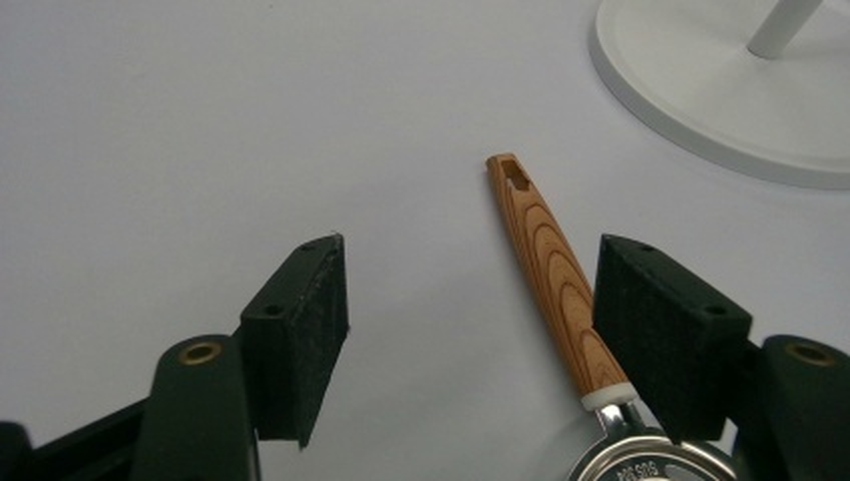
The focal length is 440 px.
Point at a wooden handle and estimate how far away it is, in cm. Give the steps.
Pixel: (544, 253)
Opposite edges: (528, 282), (576, 262)
Span in pixels = √((576 - 528)² + (282 - 262)²) = 52 px
Actual span ≈ 2.0 cm
Distance from the camera = focal length · actual span / span in pixels = 440 · 2.0 / 52 = 16.9 cm
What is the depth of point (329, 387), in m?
0.159
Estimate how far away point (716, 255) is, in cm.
19.6
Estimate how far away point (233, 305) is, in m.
0.176
